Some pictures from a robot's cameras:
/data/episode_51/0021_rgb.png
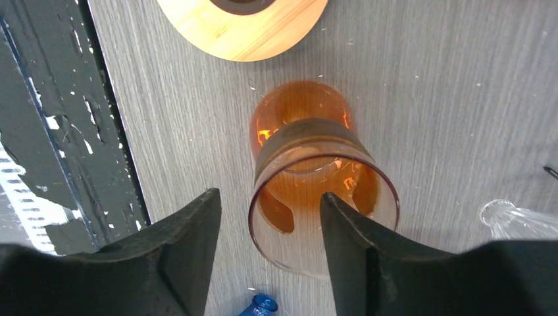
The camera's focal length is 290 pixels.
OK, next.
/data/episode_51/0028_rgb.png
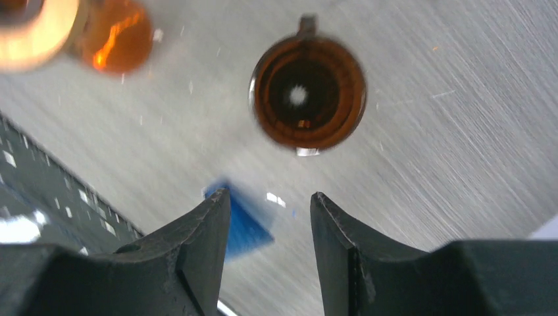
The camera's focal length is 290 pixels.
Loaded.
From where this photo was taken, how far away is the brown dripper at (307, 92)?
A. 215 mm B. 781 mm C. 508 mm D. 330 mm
D. 330 mm
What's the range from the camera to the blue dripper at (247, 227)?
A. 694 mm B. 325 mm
B. 325 mm
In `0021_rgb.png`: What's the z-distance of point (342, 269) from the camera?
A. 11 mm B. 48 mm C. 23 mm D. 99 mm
D. 99 mm
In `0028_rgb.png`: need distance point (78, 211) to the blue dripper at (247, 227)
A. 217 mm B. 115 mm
A. 217 mm
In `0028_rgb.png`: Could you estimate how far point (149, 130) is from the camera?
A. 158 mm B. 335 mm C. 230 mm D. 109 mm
B. 335 mm
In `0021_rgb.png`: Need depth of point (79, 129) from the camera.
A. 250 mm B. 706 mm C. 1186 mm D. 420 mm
A. 250 mm
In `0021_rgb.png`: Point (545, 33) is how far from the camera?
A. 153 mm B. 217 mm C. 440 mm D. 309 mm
B. 217 mm
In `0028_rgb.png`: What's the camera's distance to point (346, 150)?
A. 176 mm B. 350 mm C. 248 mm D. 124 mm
B. 350 mm
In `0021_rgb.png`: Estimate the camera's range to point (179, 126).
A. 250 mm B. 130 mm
A. 250 mm
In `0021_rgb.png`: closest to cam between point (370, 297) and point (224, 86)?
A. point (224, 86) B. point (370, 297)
B. point (370, 297)
